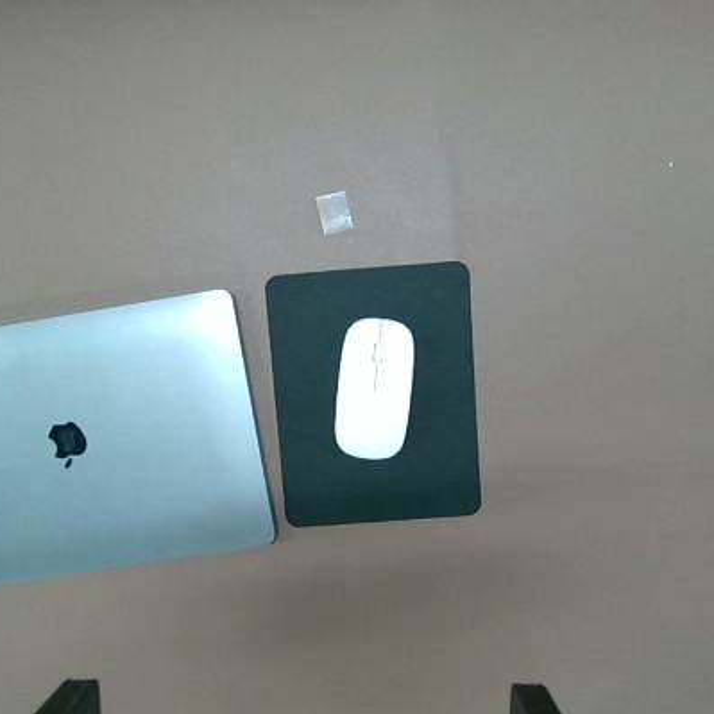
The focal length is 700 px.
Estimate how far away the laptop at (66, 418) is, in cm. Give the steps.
True size ≈ 20.9 cm
Endpoints: (50, 319), (92, 570)
Size in pixels = √((92 - 50)² + (570 - 319)²) = 254 px
Depth = focal length · true size / size in pixels = 700 · 20.9 / 254 = 57.6 cm
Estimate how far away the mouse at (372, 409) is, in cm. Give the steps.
True size ≈ 11.4 cm
Endpoints: (367, 459), (382, 318)
Size in pixels = √((382 - 367)² + (459 - 318)²) = 142 px
Depth = focal length · true size / size in pixels = 700 · 11.4 / 142 = 56.2 cm
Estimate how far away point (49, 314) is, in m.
0.560
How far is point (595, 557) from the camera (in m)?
0.583
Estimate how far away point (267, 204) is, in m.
0.546
